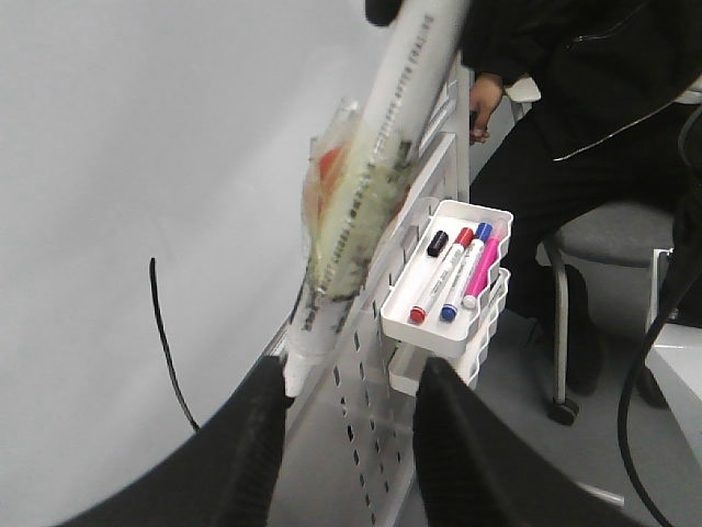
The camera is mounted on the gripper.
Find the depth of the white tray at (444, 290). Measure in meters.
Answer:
0.556
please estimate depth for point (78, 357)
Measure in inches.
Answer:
8.4
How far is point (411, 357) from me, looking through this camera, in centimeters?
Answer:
58.7
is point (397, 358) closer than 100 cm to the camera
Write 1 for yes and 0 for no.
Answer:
1
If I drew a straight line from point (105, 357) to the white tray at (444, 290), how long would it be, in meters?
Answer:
0.386
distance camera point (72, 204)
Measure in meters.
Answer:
0.199
